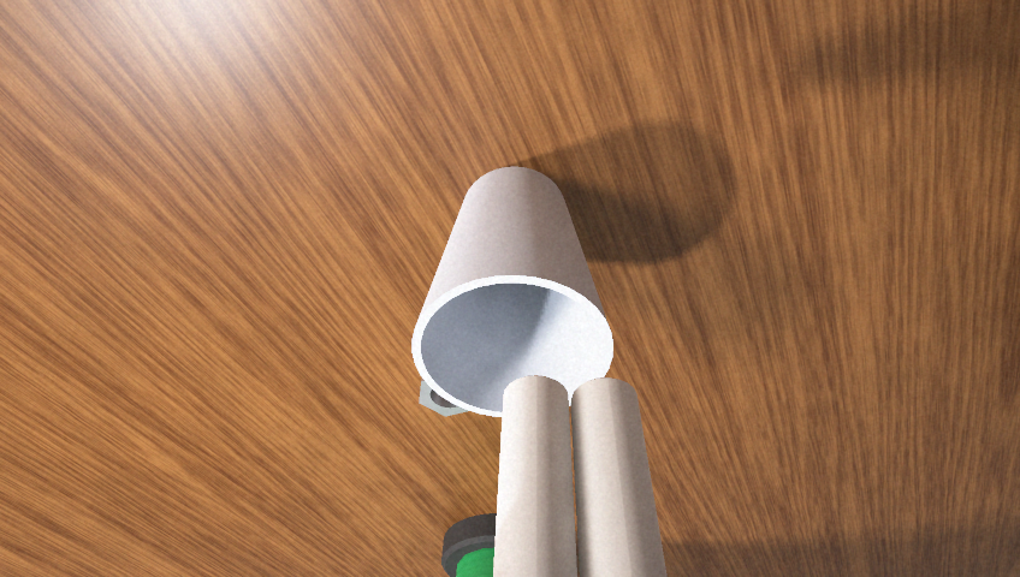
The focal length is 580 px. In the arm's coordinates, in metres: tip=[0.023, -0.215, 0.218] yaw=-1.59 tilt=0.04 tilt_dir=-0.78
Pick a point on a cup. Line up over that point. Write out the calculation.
Cup: at (513, 317)
Where the gripper would land: (545, 118)
Offset right in the picture ≈ -0.013 m
Offset up in the picture ≈ -0.071 m
Picture right, in the arm's axes = (cos(yaw), sin(yaw)) = (cos(-1.59), sin(-1.59)) = (-0.019, -1.000)
Picture up, in the arm's axes = (-sin(yaw), cos(yaw)) = (1.000, -0.019)
Move = offset right × picture right + offset up × picture up = -0.013 × (-0.019, -1.000) + (-0.071) × (1.000, -0.019) = (-0.071, 0.014) m
Goal = tip + move = (0.023, -0.215) + (-0.071, 0.014) = (-0.048, -0.201) m
Distance to move = √((-0.071)² + 0.014²) = 0.072 m
Lined up before moving (within 0.02 m)? 0.072 ≥ 0.02, so no
